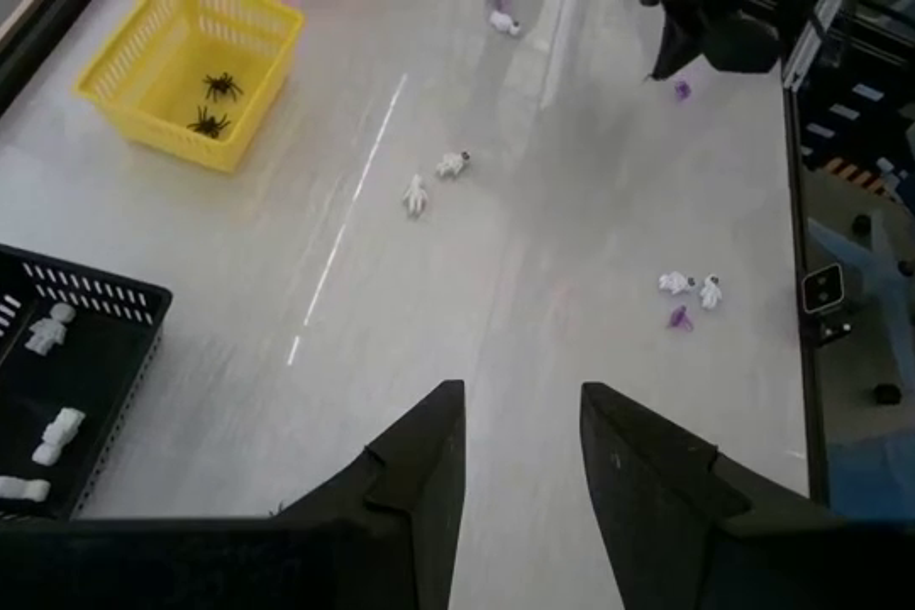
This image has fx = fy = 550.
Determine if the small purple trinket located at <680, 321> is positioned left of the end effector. No
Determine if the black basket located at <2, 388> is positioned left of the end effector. Yes
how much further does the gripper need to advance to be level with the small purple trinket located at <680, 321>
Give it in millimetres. 376 millimetres
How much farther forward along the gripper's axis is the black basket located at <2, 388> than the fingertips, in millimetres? 206 millimetres
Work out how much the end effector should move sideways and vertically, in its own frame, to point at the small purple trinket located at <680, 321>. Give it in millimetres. Right by 177 millimetres, down by 127 millimetres
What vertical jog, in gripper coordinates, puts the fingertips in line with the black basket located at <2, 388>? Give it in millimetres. Down by 108 millimetres
